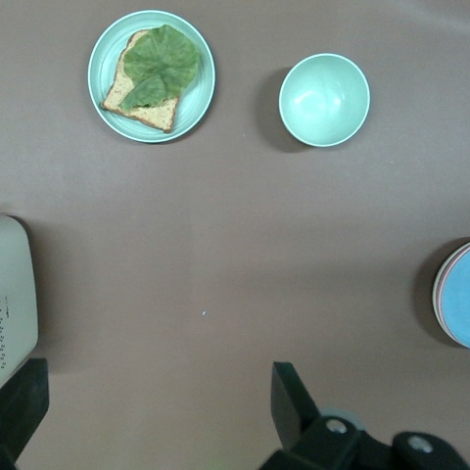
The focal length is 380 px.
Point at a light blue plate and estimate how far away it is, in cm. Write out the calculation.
Pixel: (195, 102)
Edge pixels: (88, 76), (214, 76)
Apparent size = 214 - 88 = 126 px
True size ≈ 20.0 cm
Depth = focal length * true size / apparent size = 380 * 20.0 / 126 = 60.3 cm
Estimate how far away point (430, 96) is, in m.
0.610
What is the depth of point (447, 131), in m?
0.617
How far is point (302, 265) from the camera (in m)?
0.651
